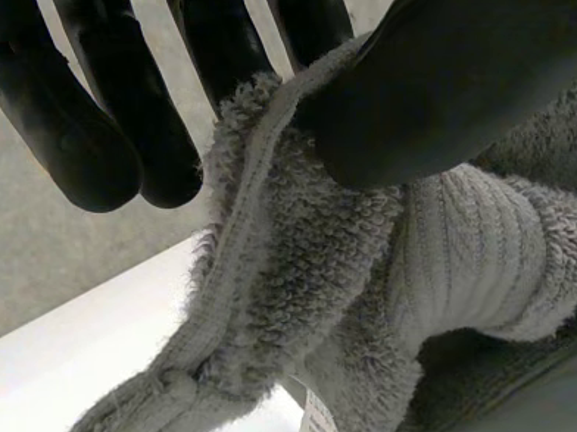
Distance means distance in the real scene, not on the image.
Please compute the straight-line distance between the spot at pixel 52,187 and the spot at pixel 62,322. around 148 millimetres
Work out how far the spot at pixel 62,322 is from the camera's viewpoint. around 594 millimetres
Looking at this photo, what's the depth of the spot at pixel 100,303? around 603 millimetres
